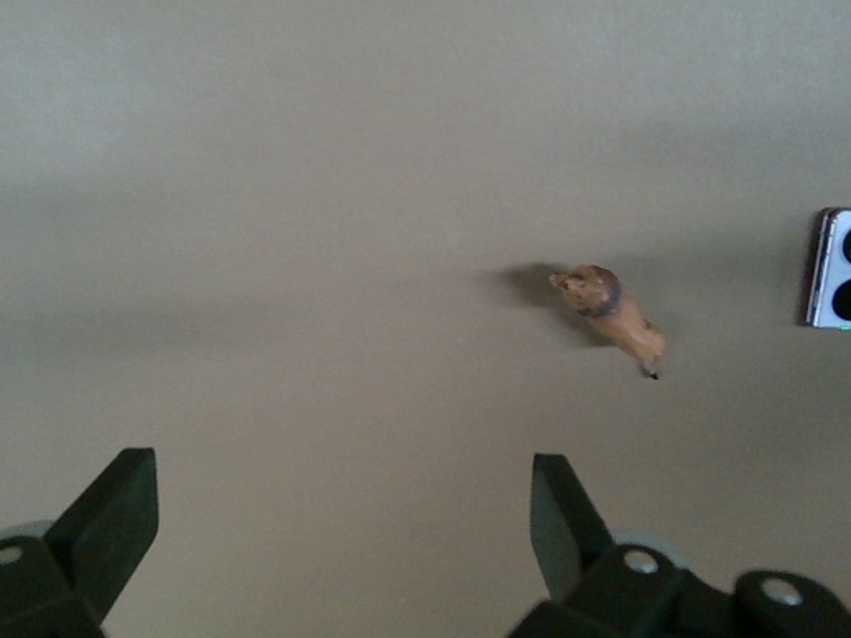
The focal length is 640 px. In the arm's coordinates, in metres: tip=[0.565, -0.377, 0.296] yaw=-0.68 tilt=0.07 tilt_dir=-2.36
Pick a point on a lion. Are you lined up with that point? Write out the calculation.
Lion: at (611, 313)
Where the gripper would land: (374, 273)
Offset right in the picture ≈ 0.148 m
Offset up in the picture ≈ -0.016 m
Picture right, in the arm's axes = (cos(yaw), sin(yaw)) = (cos(-0.68), sin(-0.68)) = (0.778, -0.629)
Picture up, in the arm's axes = (-sin(yaw), cos(yaw)) = (0.629, 0.778)
Move = offset right × picture right + offset up × picture up = 0.148 × (0.778, -0.629) + (-0.016) × (0.629, 0.778) = (0.105, -0.106) m
Target = tip + move = (0.565, -0.377) + (0.105, -0.106) = (0.670, -0.483) m
Distance to move = √(0.105² + (-0.106)²) = 0.149 m
Lined up (within 0.02 m)? 0.149 ≥ 0.02, so no
